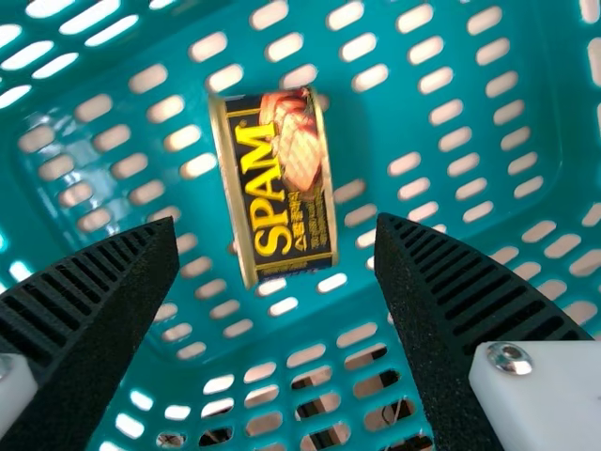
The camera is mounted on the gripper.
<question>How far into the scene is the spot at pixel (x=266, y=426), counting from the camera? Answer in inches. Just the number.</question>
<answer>8.1</answer>
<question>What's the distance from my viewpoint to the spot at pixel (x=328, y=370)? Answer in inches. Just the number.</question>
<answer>8.5</answer>
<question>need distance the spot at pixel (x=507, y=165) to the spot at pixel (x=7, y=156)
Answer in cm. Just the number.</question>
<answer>30.0</answer>
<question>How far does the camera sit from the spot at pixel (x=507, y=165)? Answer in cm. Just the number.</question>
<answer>23.6</answer>
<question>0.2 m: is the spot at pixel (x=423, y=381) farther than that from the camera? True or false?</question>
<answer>False.</answer>
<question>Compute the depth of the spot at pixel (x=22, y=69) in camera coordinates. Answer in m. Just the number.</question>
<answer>0.162</answer>
